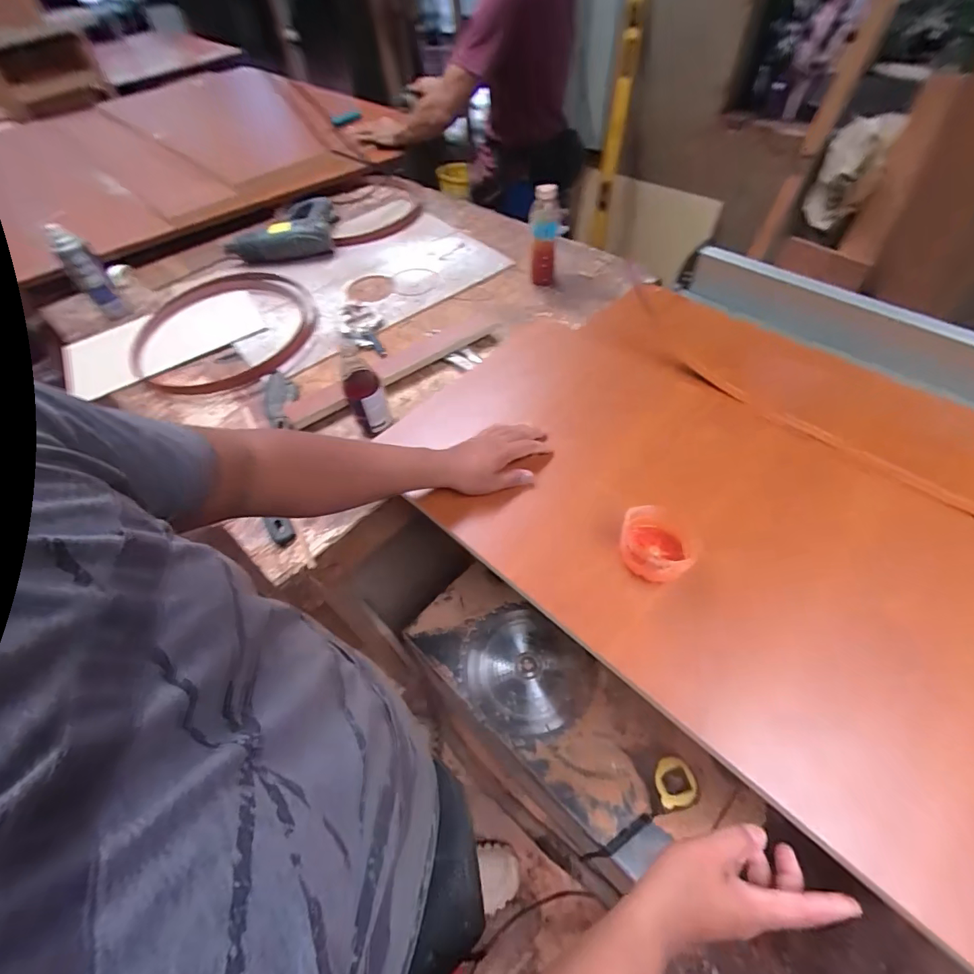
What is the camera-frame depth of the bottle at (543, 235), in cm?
97.4
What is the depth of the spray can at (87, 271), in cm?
100.2
